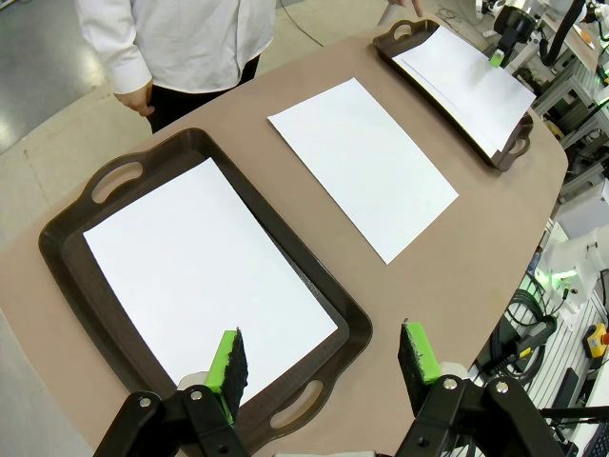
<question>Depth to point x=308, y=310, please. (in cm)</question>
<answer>44.1 cm.</answer>
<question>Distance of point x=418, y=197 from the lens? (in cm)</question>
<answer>55.4 cm.</answer>
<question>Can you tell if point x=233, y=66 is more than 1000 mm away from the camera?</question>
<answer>No.</answer>
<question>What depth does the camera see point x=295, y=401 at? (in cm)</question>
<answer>39.7 cm.</answer>
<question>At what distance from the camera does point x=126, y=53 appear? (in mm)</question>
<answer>476 mm.</answer>
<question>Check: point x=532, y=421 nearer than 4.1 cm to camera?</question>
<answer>No.</answer>
